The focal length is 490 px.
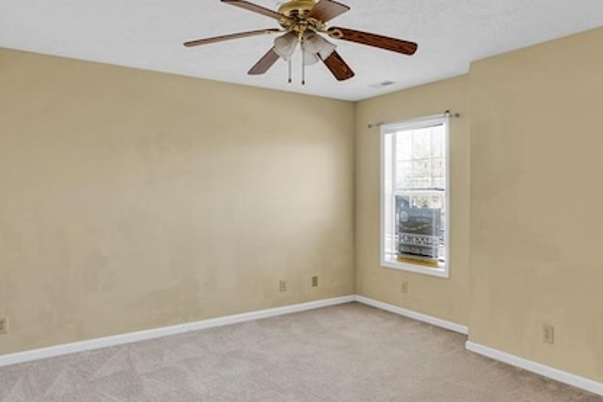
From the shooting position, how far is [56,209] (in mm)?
4376

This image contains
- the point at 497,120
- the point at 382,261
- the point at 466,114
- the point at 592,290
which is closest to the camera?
the point at 592,290

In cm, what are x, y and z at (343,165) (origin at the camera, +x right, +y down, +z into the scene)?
(52, -44, 599)

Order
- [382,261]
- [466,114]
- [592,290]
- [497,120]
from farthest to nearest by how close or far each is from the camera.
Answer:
1. [382,261]
2. [466,114]
3. [497,120]
4. [592,290]

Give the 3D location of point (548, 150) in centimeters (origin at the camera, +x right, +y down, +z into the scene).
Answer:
(185, -38, 348)

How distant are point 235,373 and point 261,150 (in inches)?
95.8

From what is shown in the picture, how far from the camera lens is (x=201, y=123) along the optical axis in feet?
16.5

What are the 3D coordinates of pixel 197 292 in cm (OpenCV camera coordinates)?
(-101, 90, 501)

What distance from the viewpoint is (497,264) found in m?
3.88

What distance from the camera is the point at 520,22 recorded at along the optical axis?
3.10 meters

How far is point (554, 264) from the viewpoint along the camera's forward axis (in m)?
3.44

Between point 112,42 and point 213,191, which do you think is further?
point 213,191

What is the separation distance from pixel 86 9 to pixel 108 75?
4.56 ft

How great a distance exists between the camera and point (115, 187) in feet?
15.2

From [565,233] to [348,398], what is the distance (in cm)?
193

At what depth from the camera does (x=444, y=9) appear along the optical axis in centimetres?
293

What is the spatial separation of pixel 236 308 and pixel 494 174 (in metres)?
2.94

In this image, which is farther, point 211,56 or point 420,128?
point 420,128

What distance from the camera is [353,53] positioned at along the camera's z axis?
393 cm

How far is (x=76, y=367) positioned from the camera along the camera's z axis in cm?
405

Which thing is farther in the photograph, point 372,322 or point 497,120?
point 372,322

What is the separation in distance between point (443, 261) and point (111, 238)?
3.19 metres

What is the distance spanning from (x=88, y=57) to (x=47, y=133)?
71cm
